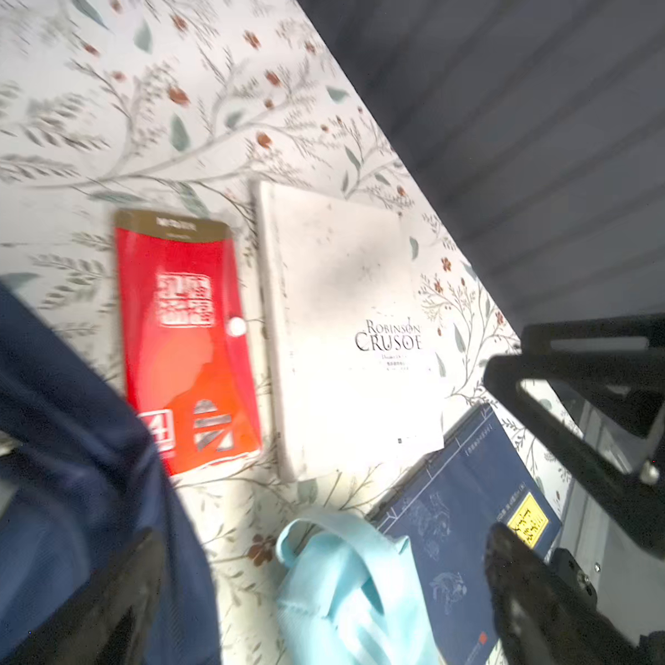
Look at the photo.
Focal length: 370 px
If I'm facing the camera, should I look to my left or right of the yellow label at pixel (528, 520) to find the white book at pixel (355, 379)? right
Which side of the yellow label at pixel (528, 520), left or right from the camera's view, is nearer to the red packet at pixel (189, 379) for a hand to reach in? left
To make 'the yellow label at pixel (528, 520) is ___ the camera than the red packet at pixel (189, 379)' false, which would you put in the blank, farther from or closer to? closer to
